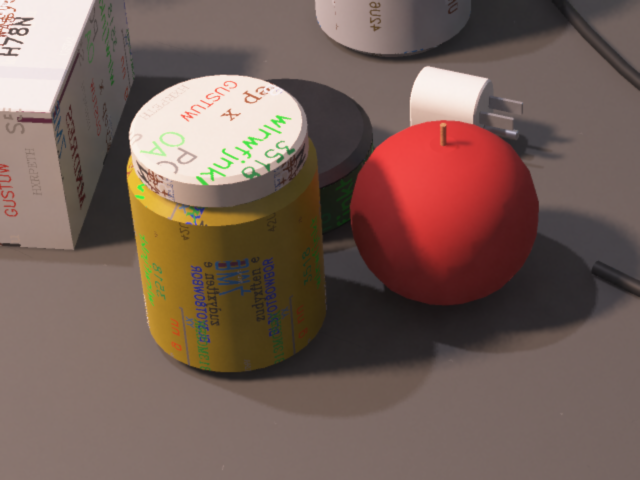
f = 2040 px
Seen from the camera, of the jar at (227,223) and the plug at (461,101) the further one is the plug.
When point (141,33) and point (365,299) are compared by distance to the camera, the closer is point (365,299).
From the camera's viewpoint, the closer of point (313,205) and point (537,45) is point (313,205).
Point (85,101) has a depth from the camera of ninety-two centimetres.
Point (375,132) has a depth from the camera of ninety-seven centimetres.
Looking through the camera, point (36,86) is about eighty-eight centimetres away.
